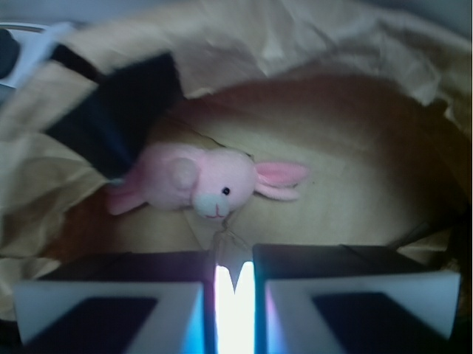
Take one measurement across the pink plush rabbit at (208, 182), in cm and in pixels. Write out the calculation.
True span ≈ 3.6 cm
Edges: (205, 218), (211, 149)
Span in the image = sqrt((211 - 205)^2 + (218 - 149)^2) = 69 px
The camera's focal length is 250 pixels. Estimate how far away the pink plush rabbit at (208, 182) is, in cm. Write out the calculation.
Depth = focal length * true span / span in the image = 250 * 3.6 / 69 = 13.0 cm
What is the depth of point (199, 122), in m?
0.15
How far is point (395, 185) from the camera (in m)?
0.15
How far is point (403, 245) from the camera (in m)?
0.15
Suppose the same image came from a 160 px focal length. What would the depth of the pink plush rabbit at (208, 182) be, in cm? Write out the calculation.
Depth = focal length * true span / span in the image = 160 * 3.6 / 69 = 8.3 cm
